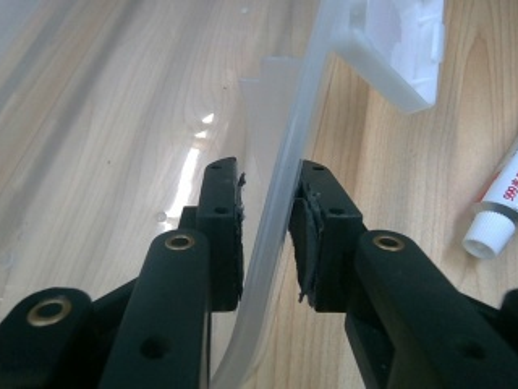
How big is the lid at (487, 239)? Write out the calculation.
Actual span: about 2.0 cm
Opposite edges: (479, 256), (500, 214)
Span in the image = sqrt((500 - 479)^2 + (256 - 214)^2) = 47 px
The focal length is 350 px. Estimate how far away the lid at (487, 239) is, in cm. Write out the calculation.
Distance from the camera = focal length * actual span / span in the image = 350 * 2.0 / 47 = 14.9 cm
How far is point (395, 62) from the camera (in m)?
0.129
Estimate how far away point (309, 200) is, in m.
0.088
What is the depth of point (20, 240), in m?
0.195
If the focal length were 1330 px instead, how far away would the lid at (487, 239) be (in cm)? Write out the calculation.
Distance from the camera = focal length * actual span / span in the image = 1330 * 2.0 / 47 = 56.6 cm
